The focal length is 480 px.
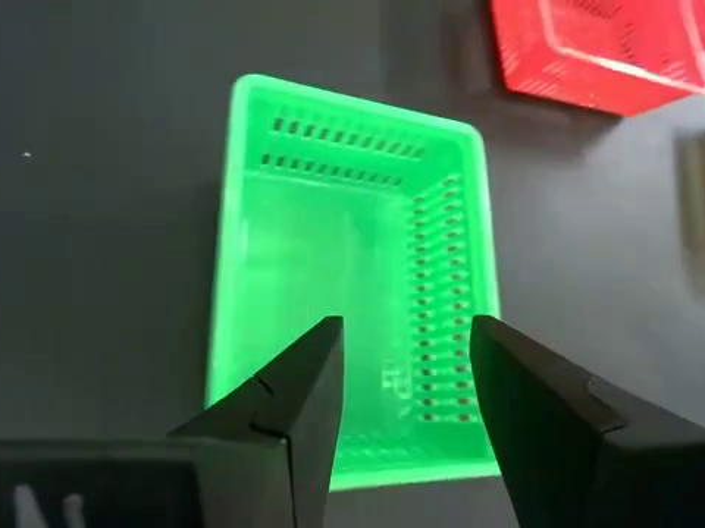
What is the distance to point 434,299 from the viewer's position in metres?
0.232

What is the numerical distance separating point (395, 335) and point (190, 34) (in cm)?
19.0

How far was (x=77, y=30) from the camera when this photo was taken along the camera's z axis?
0.234 m

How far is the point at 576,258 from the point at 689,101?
23.7cm

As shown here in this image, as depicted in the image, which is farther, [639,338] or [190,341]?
[639,338]

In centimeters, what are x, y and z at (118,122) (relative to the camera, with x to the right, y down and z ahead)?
(-10.9, -6.6, 22.9)

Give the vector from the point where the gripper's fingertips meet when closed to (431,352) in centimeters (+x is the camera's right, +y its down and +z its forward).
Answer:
(2.2, 2.4, 12.1)

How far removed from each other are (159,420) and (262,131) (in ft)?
0.421

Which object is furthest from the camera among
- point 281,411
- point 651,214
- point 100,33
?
point 651,214

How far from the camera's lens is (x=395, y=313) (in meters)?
0.246

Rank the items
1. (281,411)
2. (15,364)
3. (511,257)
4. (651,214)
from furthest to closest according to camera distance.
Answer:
(651,214), (511,257), (15,364), (281,411)

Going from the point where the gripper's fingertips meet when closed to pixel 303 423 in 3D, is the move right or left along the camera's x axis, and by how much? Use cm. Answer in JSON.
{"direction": "left", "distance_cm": 2.2}

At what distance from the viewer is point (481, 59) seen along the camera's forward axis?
0.330 metres

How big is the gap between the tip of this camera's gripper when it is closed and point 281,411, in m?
0.050

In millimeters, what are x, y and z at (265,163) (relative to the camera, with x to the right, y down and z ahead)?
(-41, -48, 230)

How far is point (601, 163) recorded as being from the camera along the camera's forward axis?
346 millimetres

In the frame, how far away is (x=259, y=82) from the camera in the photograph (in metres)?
0.187

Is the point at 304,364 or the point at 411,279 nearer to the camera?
the point at 304,364

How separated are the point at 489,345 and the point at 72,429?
17.2 centimetres

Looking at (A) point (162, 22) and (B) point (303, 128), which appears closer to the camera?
(B) point (303, 128)

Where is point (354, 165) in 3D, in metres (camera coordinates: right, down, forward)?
(0.001, -0.049, 0.236)

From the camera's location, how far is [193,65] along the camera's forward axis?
251 millimetres

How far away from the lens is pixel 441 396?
0.219 meters

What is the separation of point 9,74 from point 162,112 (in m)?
0.063

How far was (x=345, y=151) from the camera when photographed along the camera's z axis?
22.6cm

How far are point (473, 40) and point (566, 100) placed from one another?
8.2 centimetres

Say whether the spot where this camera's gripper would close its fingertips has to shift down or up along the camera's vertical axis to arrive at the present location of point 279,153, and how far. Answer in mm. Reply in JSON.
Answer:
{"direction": "up", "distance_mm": 69}
